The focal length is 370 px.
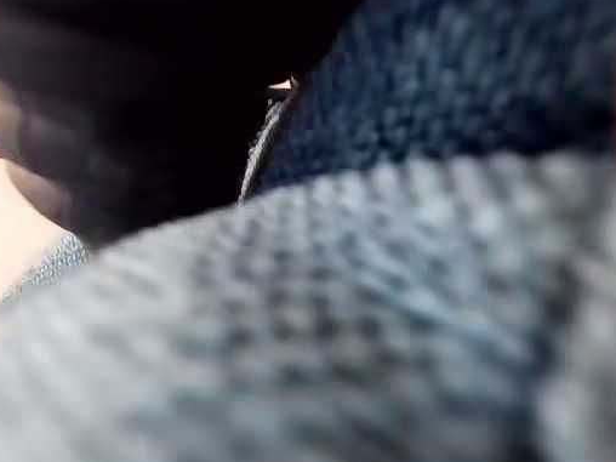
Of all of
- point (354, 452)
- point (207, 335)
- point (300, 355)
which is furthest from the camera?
point (207, 335)

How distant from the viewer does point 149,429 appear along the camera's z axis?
0.230 feet

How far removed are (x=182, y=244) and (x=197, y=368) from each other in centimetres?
3.8

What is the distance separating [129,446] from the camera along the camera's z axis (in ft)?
0.226

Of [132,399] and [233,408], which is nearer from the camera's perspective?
[233,408]

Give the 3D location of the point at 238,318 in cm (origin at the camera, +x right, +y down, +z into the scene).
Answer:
(-1.7, 2.1, 8.8)

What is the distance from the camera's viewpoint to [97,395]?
7.7 centimetres

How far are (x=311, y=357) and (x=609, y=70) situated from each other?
59mm

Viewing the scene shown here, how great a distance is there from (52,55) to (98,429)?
0.353ft

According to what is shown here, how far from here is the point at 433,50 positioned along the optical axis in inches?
3.56

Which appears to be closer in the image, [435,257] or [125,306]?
[435,257]

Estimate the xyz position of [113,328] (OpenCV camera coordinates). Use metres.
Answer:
(-0.046, 0.023, 0.087)

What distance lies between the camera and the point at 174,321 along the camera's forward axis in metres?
0.090

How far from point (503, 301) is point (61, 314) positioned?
0.093m

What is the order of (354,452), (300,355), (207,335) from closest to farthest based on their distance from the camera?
(354,452)
(300,355)
(207,335)

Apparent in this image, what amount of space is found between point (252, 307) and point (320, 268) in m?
0.041

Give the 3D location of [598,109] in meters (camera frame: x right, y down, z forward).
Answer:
(0.039, -0.016, 0.047)

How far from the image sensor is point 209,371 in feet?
0.260

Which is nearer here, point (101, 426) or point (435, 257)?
point (435, 257)

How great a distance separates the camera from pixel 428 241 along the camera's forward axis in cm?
5.2

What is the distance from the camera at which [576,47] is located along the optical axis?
49 mm

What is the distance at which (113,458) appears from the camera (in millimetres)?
67
